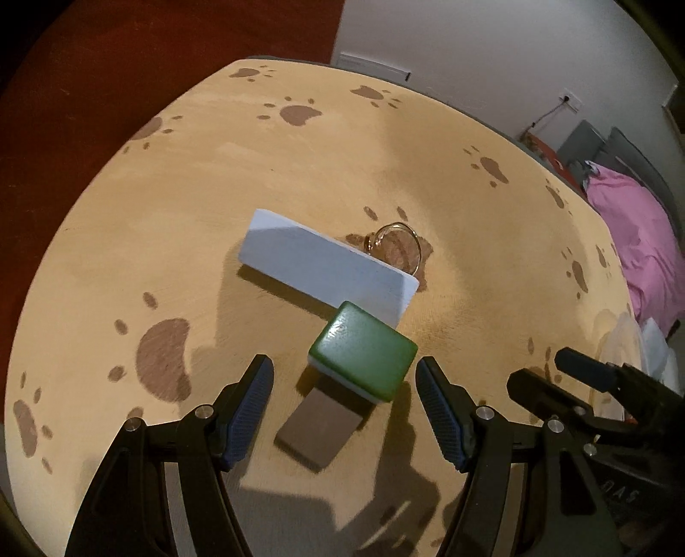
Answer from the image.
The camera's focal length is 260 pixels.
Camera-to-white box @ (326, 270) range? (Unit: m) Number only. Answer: 0.127
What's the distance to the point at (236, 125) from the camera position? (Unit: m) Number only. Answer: 0.187
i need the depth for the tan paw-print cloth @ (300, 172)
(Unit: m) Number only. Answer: 0.175
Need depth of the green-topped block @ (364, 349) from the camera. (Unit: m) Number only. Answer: 0.103
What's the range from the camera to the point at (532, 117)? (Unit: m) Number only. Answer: 1.007
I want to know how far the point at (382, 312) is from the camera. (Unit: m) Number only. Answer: 0.128
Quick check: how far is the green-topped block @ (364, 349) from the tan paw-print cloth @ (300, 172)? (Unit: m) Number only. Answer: 0.137
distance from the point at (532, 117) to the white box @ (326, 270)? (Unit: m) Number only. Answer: 1.773
